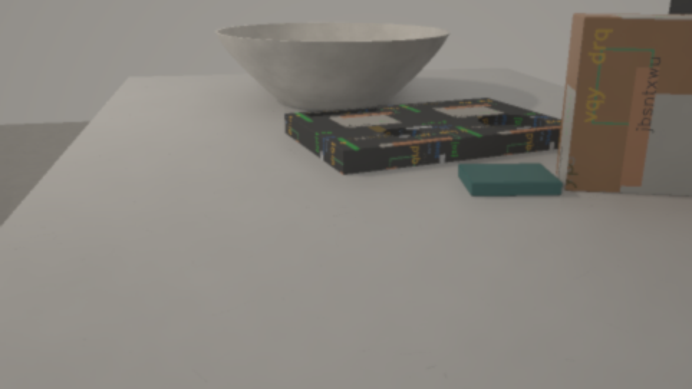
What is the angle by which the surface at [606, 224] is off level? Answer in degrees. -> 0
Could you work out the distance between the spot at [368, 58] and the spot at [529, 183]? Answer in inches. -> 10
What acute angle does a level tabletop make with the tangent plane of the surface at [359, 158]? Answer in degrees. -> 90
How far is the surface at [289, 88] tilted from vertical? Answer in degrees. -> 45
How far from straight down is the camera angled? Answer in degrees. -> 71
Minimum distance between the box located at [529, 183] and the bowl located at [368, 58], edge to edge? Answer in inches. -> 7
